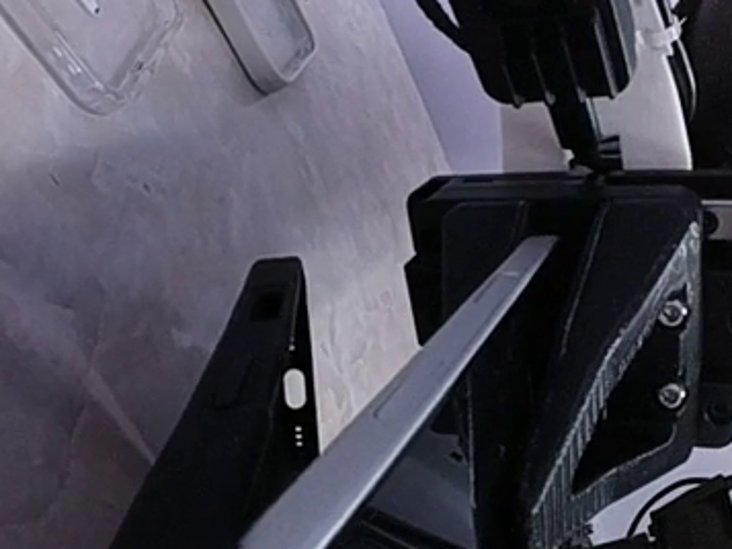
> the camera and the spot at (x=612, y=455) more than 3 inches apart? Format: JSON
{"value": true}
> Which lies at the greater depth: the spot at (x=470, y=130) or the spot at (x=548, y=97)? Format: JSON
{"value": "spot at (x=470, y=130)"}
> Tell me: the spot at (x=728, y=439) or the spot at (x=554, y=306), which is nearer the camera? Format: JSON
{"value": "spot at (x=554, y=306)"}
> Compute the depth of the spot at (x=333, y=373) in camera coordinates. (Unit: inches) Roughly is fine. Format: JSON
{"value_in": 10}
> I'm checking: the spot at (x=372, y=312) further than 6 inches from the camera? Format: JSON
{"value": true}
